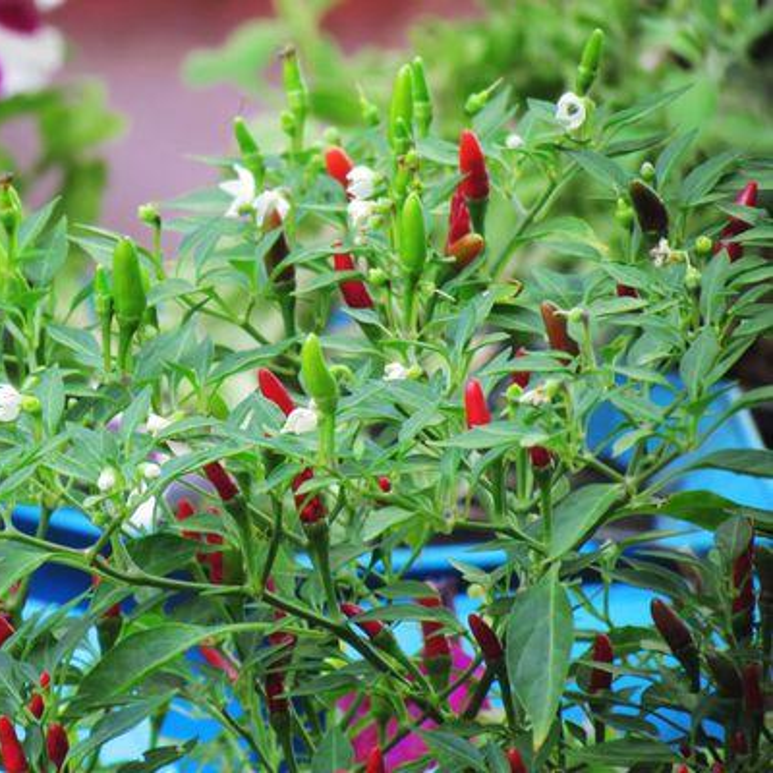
The red chili pepper at pixel column 739, row 223, length end to end in cm? Roughly is fine.

2

Distance of the red chili pepper at pixel column 739, row 223 relative to the upright pepper pod at pixel column 400, row 111 in cm? Roughly is fine.

11

what length is the green leaf at pixel column 540, row 652
(in cm) Roughly is fine.

5

